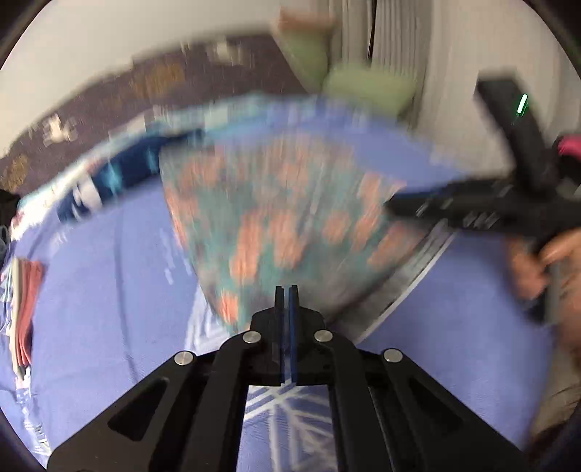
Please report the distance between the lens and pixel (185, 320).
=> Approx. 14.5 cm
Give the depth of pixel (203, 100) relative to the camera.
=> Approx. 79.9 cm
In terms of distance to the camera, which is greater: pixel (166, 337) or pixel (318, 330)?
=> Pixel (166, 337)
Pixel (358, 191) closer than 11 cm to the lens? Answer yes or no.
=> No
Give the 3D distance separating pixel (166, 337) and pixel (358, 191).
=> Approx. 22.8 cm
